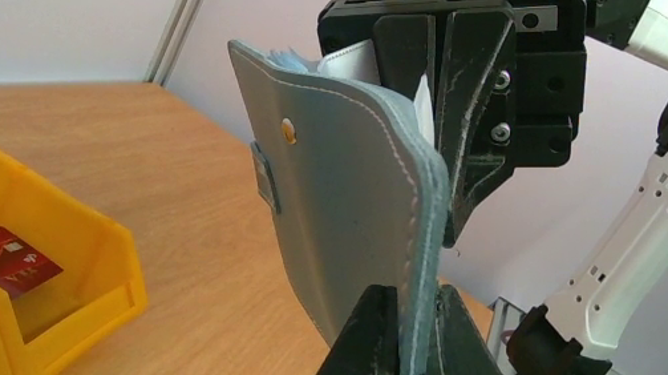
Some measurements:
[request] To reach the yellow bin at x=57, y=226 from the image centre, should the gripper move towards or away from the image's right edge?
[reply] Away from
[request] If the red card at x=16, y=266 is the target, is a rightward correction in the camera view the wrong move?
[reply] Yes
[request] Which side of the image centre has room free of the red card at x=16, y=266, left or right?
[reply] Right
